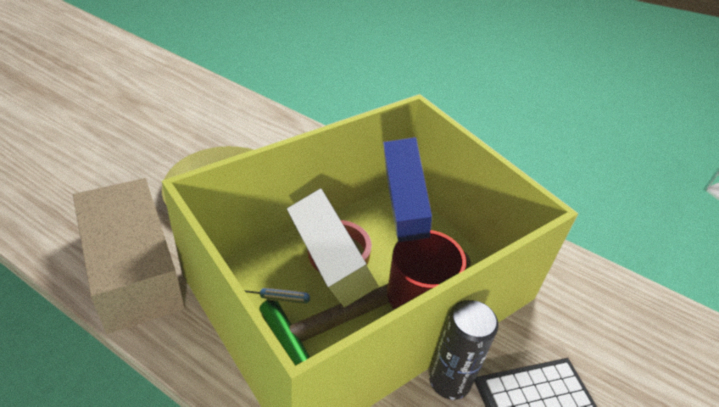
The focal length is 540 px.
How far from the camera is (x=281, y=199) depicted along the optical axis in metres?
0.771

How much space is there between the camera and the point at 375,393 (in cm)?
61.9

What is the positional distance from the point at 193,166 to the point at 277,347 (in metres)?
0.491

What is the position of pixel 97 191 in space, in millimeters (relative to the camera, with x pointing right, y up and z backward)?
(-359, 17, -742)

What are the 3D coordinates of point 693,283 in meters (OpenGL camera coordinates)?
(1.019, -0.245, -1.657)

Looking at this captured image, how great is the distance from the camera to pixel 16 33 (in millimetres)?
1185

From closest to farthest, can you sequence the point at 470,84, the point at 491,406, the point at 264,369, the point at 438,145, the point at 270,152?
the point at 264,369, the point at 491,406, the point at 270,152, the point at 438,145, the point at 470,84

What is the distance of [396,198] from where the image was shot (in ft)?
2.118

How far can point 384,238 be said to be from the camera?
0.830 meters

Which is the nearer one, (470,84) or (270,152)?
(270,152)

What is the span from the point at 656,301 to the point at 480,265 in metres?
0.374

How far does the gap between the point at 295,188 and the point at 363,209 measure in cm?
14.2

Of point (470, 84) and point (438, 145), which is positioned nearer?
point (438, 145)

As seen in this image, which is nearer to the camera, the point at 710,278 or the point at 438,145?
the point at 438,145

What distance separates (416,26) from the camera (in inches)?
109.79

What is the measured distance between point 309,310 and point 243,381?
4.97 inches

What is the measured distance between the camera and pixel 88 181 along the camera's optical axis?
869 mm

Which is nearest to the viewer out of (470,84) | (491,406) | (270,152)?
(491,406)

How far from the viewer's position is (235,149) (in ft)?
3.045

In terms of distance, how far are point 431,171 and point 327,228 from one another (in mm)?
236

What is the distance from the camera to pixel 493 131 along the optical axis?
7.093 feet

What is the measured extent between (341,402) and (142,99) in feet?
2.437

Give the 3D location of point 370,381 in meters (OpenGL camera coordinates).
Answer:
(0.012, -0.192, -0.586)
